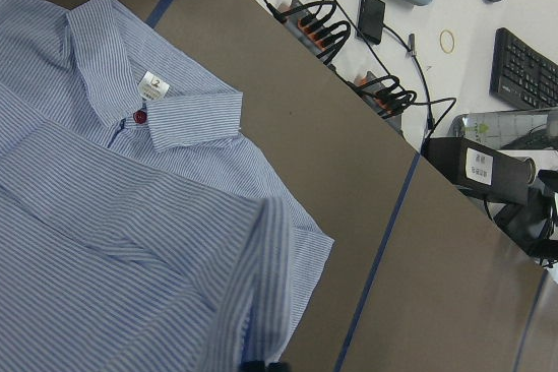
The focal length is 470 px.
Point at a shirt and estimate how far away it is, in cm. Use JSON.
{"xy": [77, 62], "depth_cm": 39.6}
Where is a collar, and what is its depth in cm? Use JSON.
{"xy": [116, 47], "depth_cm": 41.4}
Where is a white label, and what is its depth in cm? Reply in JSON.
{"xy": [478, 163], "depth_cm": 80.5}
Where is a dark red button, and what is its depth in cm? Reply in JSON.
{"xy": [138, 117], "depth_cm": 43.2}
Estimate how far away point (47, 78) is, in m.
0.392
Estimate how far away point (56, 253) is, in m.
0.364
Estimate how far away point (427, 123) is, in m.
0.843
